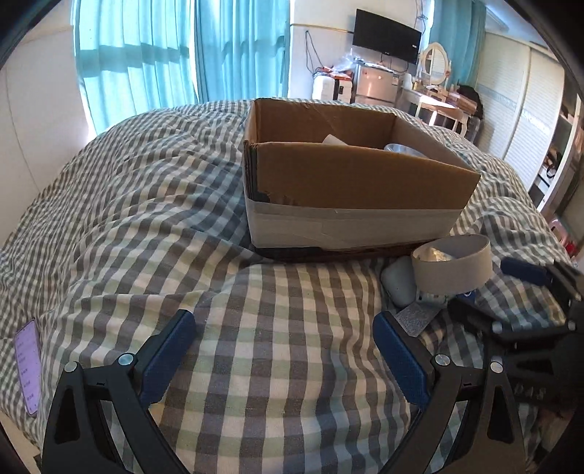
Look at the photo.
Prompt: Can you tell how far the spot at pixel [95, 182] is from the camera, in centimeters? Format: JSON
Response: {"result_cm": 29.0}

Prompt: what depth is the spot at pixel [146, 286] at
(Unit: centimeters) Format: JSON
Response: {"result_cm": 11.7}

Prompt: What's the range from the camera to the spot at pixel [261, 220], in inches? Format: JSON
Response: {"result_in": 6.4}

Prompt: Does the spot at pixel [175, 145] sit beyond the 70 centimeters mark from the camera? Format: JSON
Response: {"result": false}

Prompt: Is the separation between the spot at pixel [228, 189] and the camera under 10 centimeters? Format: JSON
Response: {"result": false}

